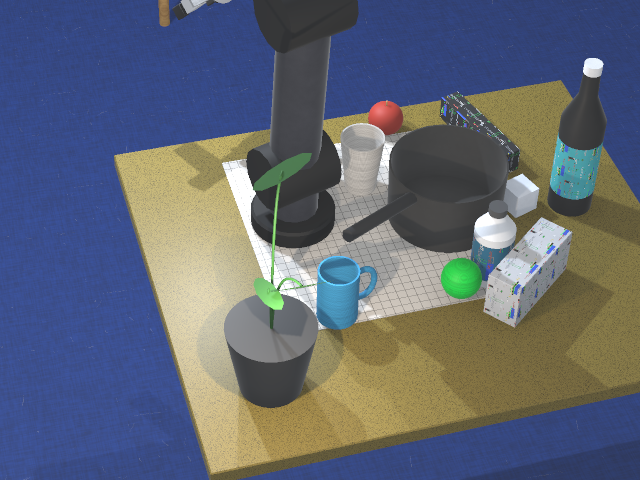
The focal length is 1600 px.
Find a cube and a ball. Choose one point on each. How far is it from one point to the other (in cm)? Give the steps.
Cube: pixel (520, 195), depth ≈ 271.6 cm
Ball: pixel (461, 278), depth ≈ 255.1 cm
Gap in the image plane ≈ 17.9 cm
Depth gap = 271.6 - 255.1 = 16.5 cm
Straight-line distance = sqrt(gap in the image plane^2 + depth gap^2) = sqrt(17.9^2 + 16.5^2) = 24.3 cm
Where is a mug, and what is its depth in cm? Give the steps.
Pixel: (341, 291)
Edge pixels: (345, 327), (347, 257)
Apparent size = sqrt((347 - 345)^2 + (327 - 257)^2) = 70 px
Physical size ≈ 11.2 cm
Depth = focal length * physical size / apparent size = 1600 * 11.2 / 70 = 256.0 cm
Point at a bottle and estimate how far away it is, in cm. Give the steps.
Pixel: (492, 238)
Edge pixels: (473, 241), (513, 246)
Apparent size = sqrt((513 - 473)^2 + (246 - 241)^2) = 40 px
Physical size ≈ 6.4 cm
Depth = focal length * physical size / apparent size = 1600 * 6.4 / 40 = 256.0 cm
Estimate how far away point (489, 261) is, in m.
2.574
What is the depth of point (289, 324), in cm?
237.6
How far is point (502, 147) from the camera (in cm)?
280.4
